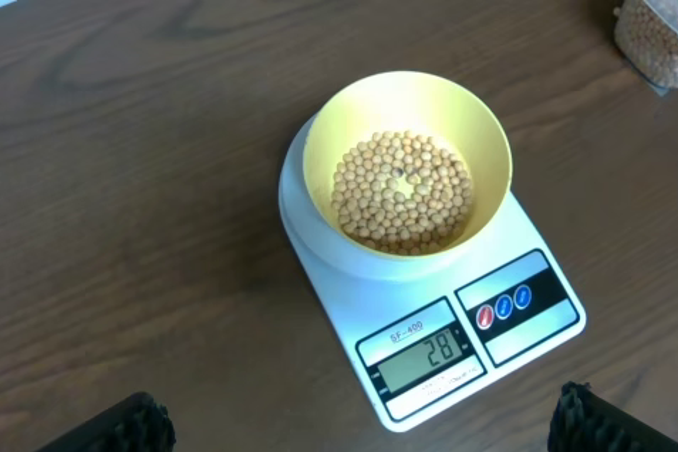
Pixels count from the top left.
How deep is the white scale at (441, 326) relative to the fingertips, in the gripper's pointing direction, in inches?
About 7 in

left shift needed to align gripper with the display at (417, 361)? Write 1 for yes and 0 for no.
0

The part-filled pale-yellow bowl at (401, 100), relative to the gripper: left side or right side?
Right

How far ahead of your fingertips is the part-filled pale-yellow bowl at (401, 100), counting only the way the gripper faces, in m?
About 0.24 m

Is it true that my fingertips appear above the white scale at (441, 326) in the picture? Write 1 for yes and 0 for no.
0

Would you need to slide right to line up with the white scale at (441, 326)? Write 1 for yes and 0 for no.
1

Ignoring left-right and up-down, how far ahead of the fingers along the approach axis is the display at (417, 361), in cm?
About 16 cm

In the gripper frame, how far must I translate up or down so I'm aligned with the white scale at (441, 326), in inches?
4 in down

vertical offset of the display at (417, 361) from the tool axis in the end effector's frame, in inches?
5 in down

